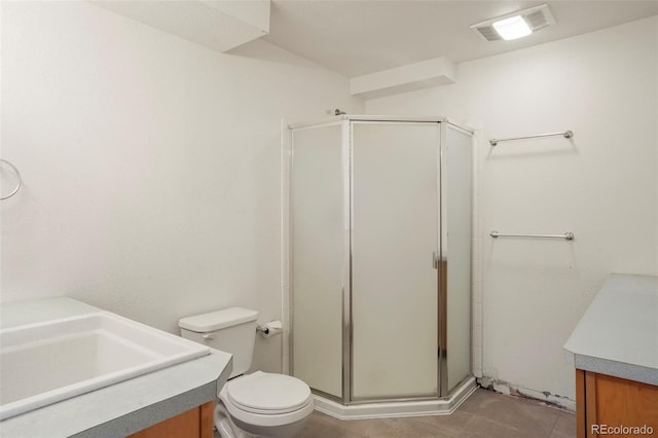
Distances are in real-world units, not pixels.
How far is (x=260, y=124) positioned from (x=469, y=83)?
1572mm

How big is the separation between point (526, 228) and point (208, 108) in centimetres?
218

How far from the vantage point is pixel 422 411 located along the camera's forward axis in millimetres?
2527

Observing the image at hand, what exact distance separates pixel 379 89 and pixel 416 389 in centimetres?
223

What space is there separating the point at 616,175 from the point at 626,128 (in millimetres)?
282

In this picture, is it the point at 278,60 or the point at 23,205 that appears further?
the point at 278,60

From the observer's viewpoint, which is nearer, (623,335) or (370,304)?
(623,335)

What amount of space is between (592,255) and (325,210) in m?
1.67

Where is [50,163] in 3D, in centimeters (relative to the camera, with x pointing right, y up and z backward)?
(-118, 23, -172)

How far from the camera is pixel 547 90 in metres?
2.68

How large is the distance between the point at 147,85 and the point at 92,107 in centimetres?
31

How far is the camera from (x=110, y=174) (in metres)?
1.92

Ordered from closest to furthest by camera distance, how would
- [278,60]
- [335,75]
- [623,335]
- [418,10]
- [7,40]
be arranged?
[623,335] → [7,40] → [418,10] → [278,60] → [335,75]

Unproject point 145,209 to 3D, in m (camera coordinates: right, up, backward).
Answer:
(-0.93, 0.05, -2.05)

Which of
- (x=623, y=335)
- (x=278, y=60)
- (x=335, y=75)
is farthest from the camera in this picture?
(x=335, y=75)

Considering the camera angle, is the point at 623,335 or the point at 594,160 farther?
the point at 594,160

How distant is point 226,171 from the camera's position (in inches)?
96.0

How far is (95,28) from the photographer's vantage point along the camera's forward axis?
1.85 m

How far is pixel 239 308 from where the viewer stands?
2.38 metres

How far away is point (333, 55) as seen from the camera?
289cm

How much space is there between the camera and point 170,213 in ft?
7.08

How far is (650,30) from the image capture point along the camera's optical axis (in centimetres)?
233

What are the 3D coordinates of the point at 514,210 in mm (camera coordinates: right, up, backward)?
(1273, 60, -2793)
